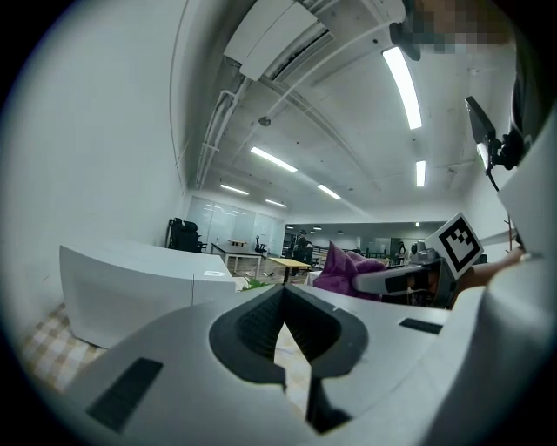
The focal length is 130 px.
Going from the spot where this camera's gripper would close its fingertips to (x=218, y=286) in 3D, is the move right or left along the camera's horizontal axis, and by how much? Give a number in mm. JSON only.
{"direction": "left", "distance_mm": 144}

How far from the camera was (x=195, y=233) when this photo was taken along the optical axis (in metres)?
2.126

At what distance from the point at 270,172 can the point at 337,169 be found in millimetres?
2438

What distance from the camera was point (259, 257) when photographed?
2.629m

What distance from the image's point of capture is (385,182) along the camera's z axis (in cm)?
343.3

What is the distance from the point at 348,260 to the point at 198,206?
584.0 centimetres

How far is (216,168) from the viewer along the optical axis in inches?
195.02

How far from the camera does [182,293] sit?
215 millimetres

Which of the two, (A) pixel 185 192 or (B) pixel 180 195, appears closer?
(B) pixel 180 195

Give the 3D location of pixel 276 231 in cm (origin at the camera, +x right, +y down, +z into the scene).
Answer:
(-18.9, 51.4, 602.8)

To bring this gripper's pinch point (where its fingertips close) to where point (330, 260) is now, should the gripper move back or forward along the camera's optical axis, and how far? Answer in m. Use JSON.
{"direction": "forward", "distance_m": 0.072}

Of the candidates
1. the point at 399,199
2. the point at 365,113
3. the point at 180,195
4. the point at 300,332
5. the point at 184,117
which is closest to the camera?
the point at 300,332

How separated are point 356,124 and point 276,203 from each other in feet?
15.063

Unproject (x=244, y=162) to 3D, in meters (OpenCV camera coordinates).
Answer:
(-1.315, -2.093, 4.452)

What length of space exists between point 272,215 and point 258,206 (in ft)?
2.520

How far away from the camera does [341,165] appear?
3.504m

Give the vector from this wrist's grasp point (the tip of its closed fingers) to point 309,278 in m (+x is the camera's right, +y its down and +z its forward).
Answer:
(0.352, 0.672, 1.428)

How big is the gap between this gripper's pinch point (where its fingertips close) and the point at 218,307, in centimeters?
6.3

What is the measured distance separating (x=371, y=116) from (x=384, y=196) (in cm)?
344.7

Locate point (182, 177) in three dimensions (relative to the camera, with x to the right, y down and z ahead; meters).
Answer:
(-2.547, -1.115, 2.867)

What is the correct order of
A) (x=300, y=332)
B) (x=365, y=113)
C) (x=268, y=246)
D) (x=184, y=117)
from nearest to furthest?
(x=300, y=332), (x=184, y=117), (x=365, y=113), (x=268, y=246)

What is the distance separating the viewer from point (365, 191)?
431.1 centimetres

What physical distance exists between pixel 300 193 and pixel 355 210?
251.4cm

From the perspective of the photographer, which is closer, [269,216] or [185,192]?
[185,192]

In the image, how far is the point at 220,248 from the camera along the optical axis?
7.996ft

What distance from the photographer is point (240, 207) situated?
5629 mm

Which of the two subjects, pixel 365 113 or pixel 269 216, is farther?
pixel 269 216
